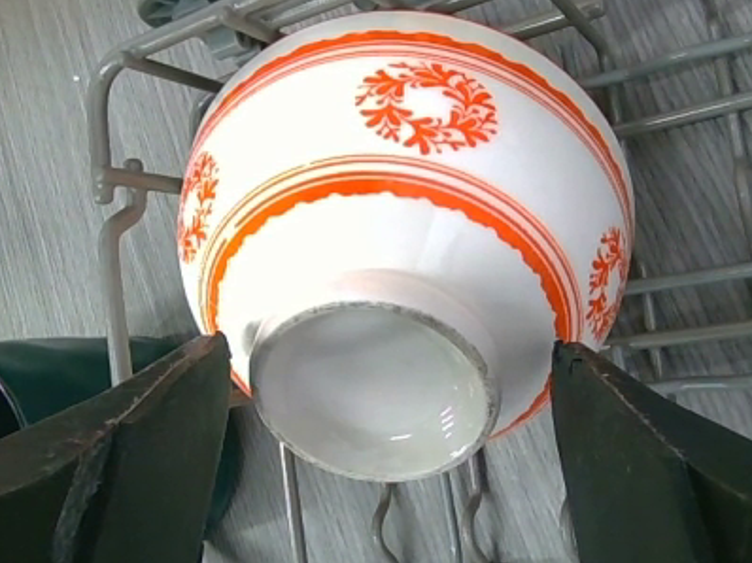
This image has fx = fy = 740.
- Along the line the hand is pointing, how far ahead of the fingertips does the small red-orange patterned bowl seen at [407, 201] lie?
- Roughly 1.5 centimetres ahead of the tips.
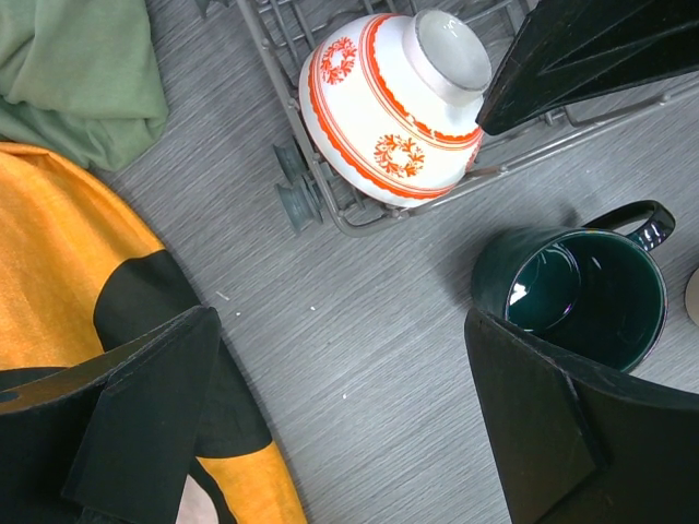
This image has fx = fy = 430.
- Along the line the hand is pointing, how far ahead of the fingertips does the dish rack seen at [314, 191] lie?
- Roughly 8.7 centimetres ahead of the tips.
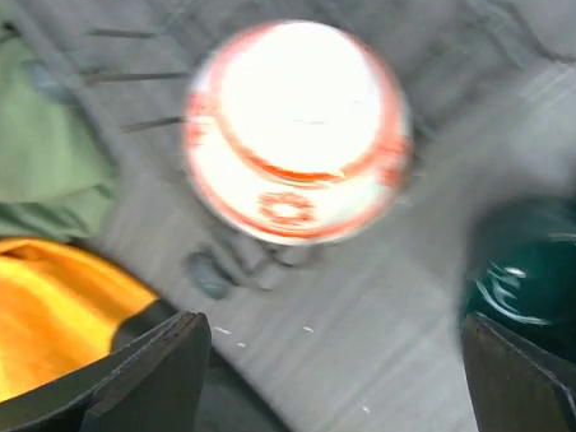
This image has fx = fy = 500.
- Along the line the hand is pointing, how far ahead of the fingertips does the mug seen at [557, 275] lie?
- Roughly 9.6 centimetres ahead of the tips.
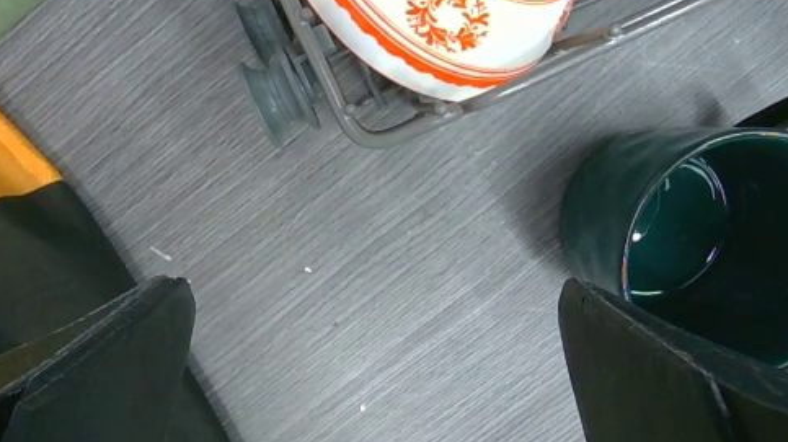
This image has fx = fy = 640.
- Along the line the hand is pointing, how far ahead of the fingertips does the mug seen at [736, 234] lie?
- Roughly 9.1 centimetres ahead of the tips.
